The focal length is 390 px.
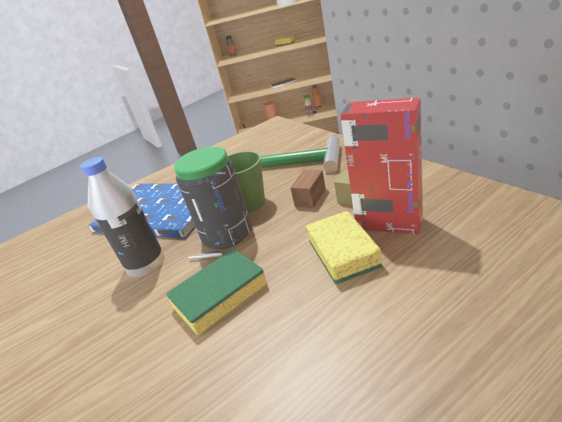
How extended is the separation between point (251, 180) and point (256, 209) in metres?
0.062

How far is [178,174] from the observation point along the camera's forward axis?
1.813 feet

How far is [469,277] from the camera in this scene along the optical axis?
46.2 centimetres

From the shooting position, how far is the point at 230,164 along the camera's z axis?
570 millimetres

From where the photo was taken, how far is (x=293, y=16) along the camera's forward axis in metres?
2.255

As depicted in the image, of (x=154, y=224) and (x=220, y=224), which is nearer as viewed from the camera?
(x=220, y=224)

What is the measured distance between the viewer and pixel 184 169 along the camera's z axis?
0.546 meters

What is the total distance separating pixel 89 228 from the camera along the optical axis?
2.508 ft

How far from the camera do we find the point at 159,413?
15.87 inches

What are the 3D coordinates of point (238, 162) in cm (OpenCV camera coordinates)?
(-7.6, -8.8, 70.3)

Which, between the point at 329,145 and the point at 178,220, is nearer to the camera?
the point at 178,220

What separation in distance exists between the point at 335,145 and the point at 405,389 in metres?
0.508

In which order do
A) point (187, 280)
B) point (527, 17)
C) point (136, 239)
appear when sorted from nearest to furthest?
1. point (187, 280)
2. point (136, 239)
3. point (527, 17)

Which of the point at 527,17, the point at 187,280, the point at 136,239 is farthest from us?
the point at 527,17

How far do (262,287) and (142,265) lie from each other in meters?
0.198

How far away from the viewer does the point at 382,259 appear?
51.8cm

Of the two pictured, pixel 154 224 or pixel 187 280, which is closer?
pixel 187 280

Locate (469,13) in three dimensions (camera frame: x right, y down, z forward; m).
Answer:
(0.353, -0.370, 0.731)

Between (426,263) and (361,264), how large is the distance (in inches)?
3.25

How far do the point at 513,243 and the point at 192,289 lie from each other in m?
0.412

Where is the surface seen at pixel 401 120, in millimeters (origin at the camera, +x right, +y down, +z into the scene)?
(141, -106, 458)

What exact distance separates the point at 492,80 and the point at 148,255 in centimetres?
70.7

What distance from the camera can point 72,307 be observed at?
1.885 ft
